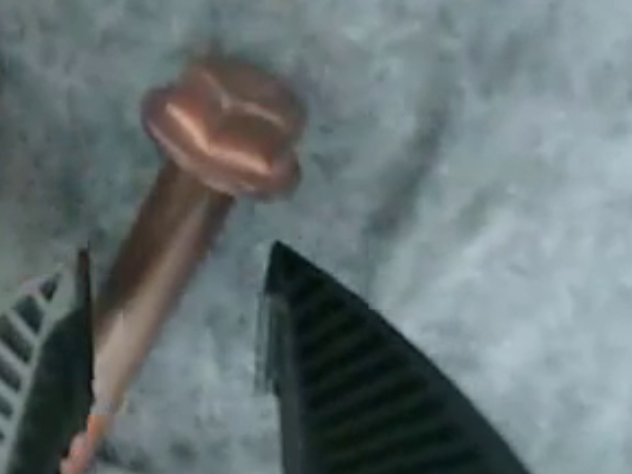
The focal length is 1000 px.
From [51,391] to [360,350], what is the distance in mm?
34

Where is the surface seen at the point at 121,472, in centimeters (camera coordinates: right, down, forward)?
(-3.2, 3.9, 16.5)

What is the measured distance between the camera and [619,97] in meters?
0.146

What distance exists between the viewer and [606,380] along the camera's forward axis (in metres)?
0.160

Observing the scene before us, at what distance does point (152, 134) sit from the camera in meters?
0.134

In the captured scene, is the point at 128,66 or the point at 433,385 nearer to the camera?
the point at 433,385

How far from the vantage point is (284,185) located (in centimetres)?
13.5

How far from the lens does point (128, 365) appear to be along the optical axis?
0.482 feet

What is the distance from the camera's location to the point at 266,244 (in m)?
0.152

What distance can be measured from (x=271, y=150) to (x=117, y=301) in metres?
0.033

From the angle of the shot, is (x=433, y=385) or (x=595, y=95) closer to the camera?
(x=433, y=385)

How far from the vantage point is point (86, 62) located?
0.145 meters

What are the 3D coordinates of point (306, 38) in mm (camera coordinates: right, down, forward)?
(-1, -29, 143)

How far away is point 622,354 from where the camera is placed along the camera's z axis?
159 mm

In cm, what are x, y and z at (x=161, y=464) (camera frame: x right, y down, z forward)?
(-2.5, 3.7, 16.5)

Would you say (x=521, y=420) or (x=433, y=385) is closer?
(x=433, y=385)

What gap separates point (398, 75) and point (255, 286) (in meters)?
0.038

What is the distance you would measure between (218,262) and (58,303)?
39 mm

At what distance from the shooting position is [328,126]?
0.485 feet

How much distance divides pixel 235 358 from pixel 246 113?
1.73 inches

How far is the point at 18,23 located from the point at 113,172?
0.088ft
